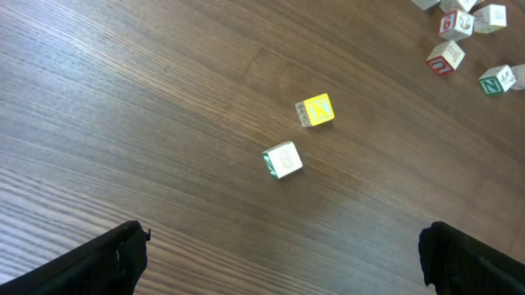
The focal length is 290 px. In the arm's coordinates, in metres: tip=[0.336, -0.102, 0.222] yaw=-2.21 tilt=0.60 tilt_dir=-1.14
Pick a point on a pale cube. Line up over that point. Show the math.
Pale cube: pixel (283, 161)
Where the gripper would land: (220, 177)
Error right in the picture ≈ 0.061 m
Error up in the picture ≈ 0.018 m
Picture right, in the arm's axes = (cos(yaw), sin(yaw)) = (cos(-2.21), sin(-2.21)) = (-0.597, -0.803)
Picture up, in the arm's axes = (-sin(yaw), cos(yaw)) = (0.803, -0.597)
Move = error right * picture right + error up * picture up = 0.061 * (-0.597, -0.803) + 0.018 * (0.803, -0.597) = (-0.022, -0.060) m
Target = tip + move = (0.336, -0.102) + (-0.022, -0.060) = (0.314, -0.162) m
Distance to move = sqrt((-0.022)^2 + (-0.060)^2) = 0.064 m
Lined up already (within 0.02 m)? 0.064 >= 0.02, so no
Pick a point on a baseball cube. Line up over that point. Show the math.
Baseball cube: pixel (445, 58)
Where the gripper would land: (220, 177)
Error right in the picture ≈ 0.282 m
Error up in the picture ≈ 0.152 m
Picture right, in the arm's axes = (cos(yaw), sin(yaw)) = (cos(-2.21), sin(-2.21)) = (-0.597, -0.803)
Picture up, in the arm's axes = (-sin(yaw), cos(yaw)) = (0.803, -0.597)
Move = error right * picture right + error up * picture up = 0.282 * (-0.597, -0.803) + 0.152 * (0.803, -0.597) = (-0.046, -0.317) m
Target = tip + move = (0.336, -0.102) + (-0.046, -0.317) = (0.290, -0.419) m
Distance to move = sqrt((-0.046)^2 + (-0.317)^2) = 0.320 m
Lined up already (within 0.02 m)? 0.320 >= 0.02, so no
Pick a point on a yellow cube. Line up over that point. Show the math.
Yellow cube: pixel (315, 111)
Where the gripper would land: (220, 177)
Error right in the picture ≈ 0.099 m
Error up in the picture ≈ 0.073 m
Picture right, in the arm's axes = (cos(yaw), sin(yaw)) = (cos(-2.21), sin(-2.21)) = (-0.597, -0.803)
Picture up, in the arm's axes = (-sin(yaw), cos(yaw)) = (0.803, -0.597)
Move = error right * picture right + error up * picture up = 0.099 * (-0.597, -0.803) + 0.073 * (0.803, -0.597) = (0.000, -0.123) m
Target = tip + move = (0.336, -0.102) + (0.000, -0.123) = (0.336, -0.225) m
Distance to move = sqrt(0.000^2 + (-0.123)^2) = 0.123 m
Lined up already (within 0.02 m)? 0.123 >= 0.02, so no
